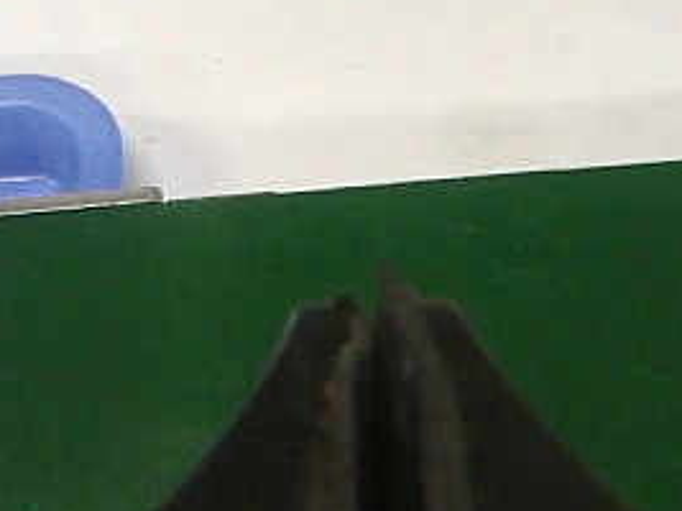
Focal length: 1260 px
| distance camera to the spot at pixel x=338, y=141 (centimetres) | 45.0 |
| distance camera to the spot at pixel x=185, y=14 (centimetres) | 47.7 |
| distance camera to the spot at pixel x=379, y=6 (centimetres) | 47.9 |
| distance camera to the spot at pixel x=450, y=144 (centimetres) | 45.0 |
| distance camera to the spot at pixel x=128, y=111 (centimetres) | 45.5 |
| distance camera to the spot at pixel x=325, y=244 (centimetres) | 35.2 |
